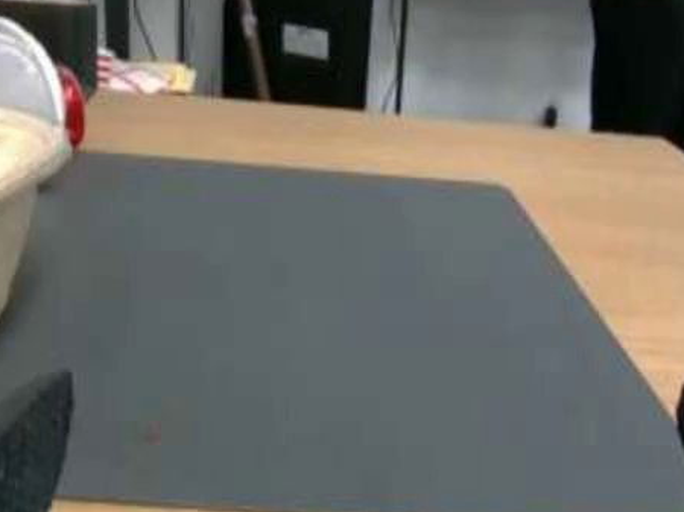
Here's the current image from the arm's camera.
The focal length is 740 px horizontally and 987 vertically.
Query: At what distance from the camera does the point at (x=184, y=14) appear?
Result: It's about 178.2 cm away.
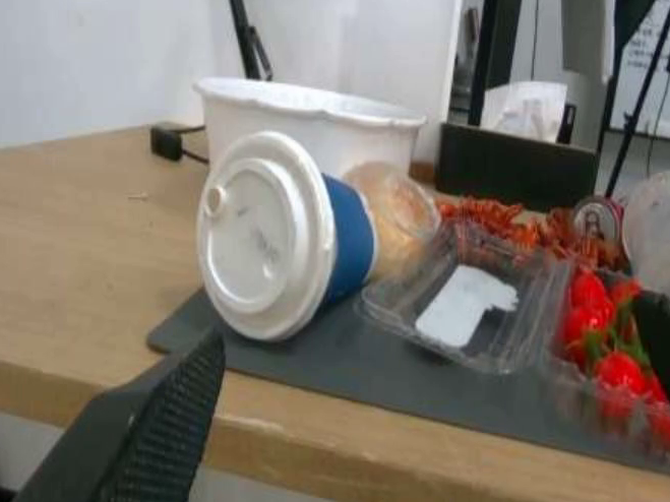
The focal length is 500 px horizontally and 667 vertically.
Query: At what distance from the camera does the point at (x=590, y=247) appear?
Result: It's about 42.4 cm away.
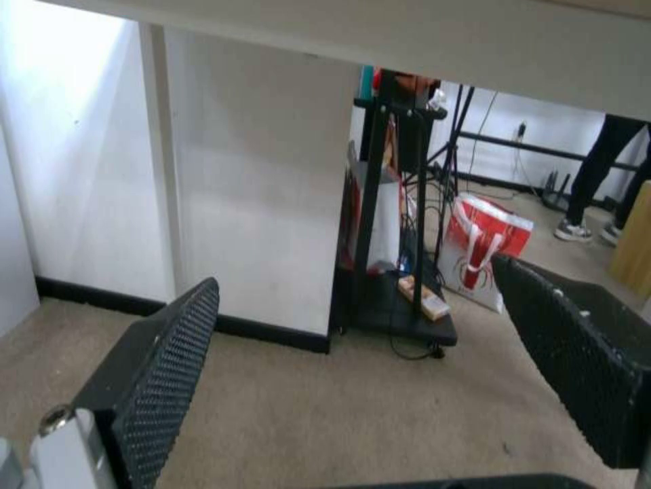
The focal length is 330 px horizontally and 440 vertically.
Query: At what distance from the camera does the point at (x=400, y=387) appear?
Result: It's about 94.3 cm away.
